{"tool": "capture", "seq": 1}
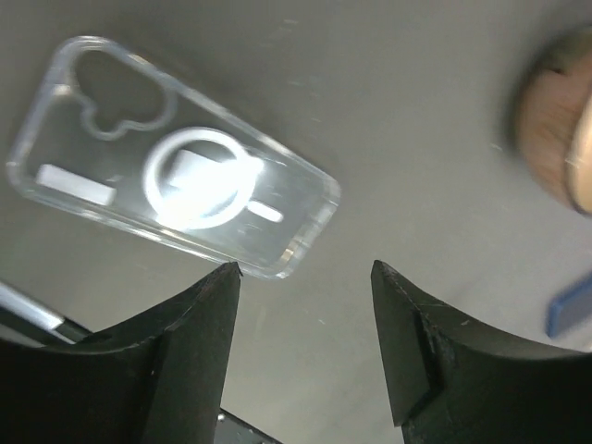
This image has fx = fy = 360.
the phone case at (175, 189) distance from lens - 0.187 m
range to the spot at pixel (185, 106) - 0.171 m
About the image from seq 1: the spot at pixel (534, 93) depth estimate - 0.220 m
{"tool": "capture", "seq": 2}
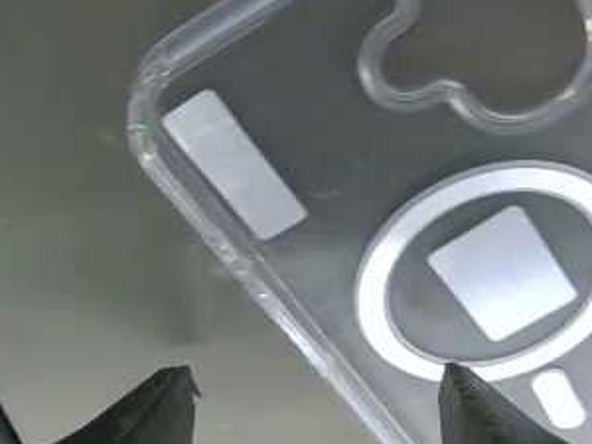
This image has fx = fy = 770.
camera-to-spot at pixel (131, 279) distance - 0.146 m
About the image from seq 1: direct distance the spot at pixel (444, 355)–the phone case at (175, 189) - 0.156 m
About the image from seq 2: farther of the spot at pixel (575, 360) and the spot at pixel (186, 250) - The spot at pixel (575, 360)
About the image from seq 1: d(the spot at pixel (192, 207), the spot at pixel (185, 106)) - 0.053 m
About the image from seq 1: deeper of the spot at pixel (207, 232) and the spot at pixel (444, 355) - The spot at pixel (207, 232)
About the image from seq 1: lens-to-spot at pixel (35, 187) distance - 0.162 m
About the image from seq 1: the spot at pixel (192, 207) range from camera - 0.194 m
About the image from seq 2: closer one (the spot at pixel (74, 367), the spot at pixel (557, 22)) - The spot at pixel (557, 22)
